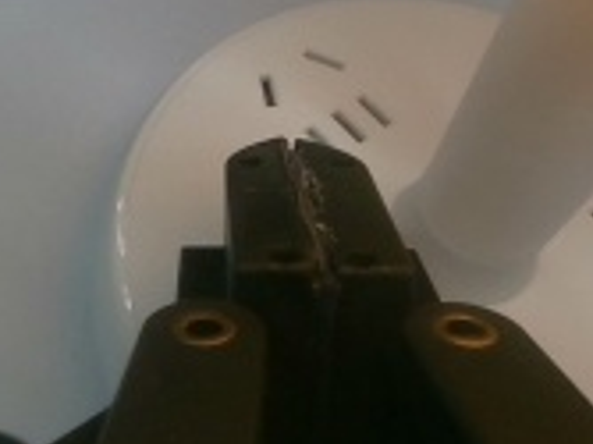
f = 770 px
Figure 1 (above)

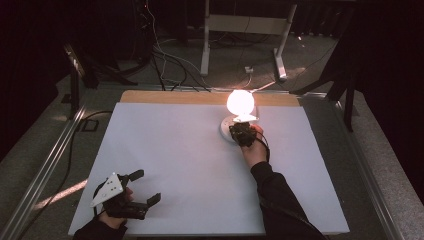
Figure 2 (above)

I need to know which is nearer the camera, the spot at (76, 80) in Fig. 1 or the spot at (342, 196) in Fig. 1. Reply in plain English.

Should be the spot at (342, 196) in Fig. 1.

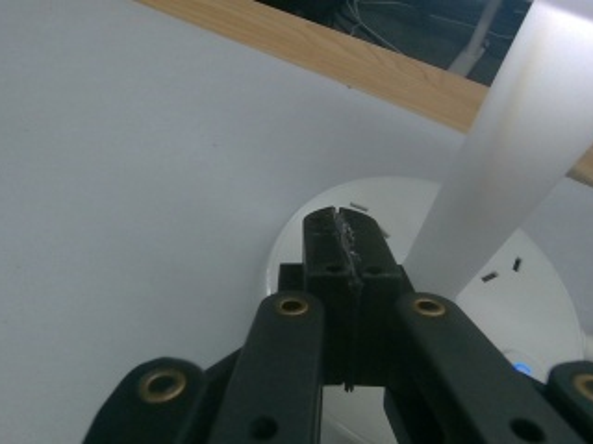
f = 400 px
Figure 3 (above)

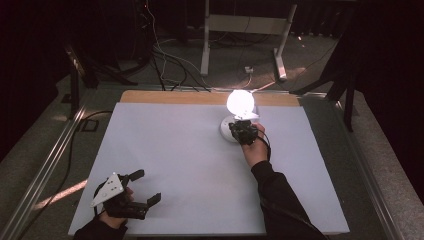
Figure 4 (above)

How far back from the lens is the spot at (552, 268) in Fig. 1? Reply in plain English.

Its depth is about 13 centimeters.

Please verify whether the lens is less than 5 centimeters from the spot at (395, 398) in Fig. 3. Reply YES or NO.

NO

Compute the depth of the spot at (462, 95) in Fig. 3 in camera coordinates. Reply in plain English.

Depth: 31 centimeters.

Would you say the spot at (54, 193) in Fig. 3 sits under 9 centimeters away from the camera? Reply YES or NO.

NO

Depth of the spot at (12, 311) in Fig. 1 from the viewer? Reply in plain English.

14 centimeters, roughly.

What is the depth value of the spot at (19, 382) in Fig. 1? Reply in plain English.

Roughly 14 centimeters.

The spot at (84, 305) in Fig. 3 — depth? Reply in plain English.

16 centimeters, roughly.

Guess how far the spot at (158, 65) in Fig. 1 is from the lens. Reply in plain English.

Around 18 centimeters.

